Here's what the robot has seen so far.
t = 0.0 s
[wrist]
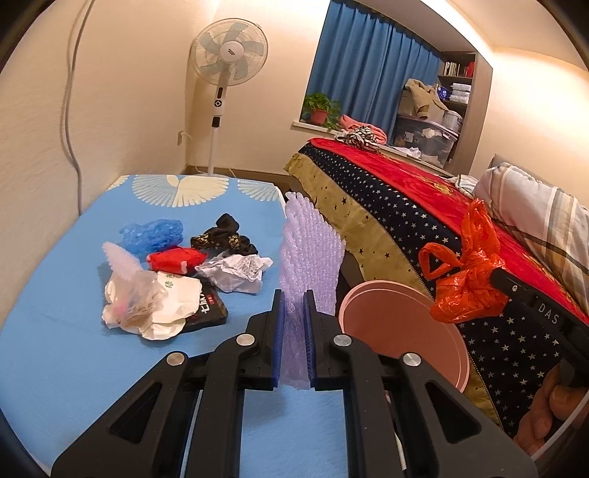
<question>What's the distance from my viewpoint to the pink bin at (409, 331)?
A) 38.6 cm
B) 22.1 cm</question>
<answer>A</answer>
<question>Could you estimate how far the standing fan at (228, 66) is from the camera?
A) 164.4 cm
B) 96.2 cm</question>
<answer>B</answer>
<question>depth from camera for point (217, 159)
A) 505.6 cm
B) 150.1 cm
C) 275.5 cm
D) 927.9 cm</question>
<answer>B</answer>
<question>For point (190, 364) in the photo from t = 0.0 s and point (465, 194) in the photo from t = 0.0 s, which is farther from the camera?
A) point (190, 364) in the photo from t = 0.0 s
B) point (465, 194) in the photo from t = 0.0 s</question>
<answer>B</answer>
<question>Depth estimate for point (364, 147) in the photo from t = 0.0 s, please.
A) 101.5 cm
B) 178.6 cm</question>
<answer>A</answer>
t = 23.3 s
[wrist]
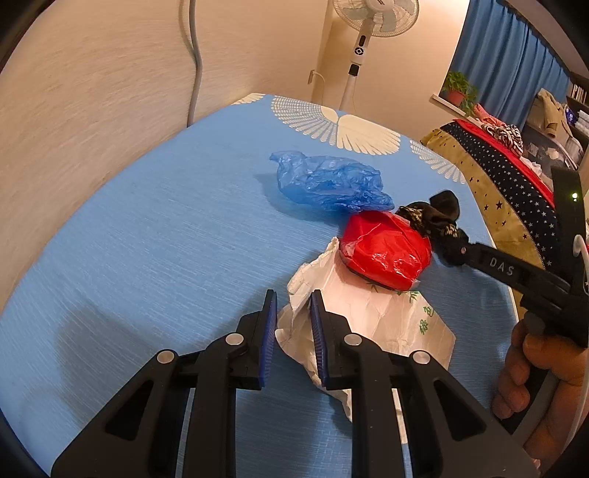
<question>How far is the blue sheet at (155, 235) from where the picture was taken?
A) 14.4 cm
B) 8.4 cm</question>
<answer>A</answer>
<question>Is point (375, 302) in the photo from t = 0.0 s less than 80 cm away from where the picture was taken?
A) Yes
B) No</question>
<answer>A</answer>
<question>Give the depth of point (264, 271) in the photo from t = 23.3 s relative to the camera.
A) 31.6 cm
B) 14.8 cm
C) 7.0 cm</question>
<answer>B</answer>
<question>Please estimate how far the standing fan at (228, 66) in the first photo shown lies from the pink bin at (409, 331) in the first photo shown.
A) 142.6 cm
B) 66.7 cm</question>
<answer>A</answer>
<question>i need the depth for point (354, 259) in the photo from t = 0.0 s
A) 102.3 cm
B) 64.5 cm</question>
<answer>B</answer>
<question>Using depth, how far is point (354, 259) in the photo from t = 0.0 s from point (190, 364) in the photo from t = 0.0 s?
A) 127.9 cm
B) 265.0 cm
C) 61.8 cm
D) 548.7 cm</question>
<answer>C</answer>
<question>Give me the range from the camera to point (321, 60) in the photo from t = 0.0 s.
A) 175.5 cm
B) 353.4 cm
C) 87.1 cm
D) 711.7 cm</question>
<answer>A</answer>
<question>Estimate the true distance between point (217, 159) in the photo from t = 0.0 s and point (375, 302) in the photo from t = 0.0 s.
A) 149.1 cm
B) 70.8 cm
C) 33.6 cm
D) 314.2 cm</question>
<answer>A</answer>
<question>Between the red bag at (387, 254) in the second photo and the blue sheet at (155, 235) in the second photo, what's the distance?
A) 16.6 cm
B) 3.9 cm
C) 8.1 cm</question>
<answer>A</answer>
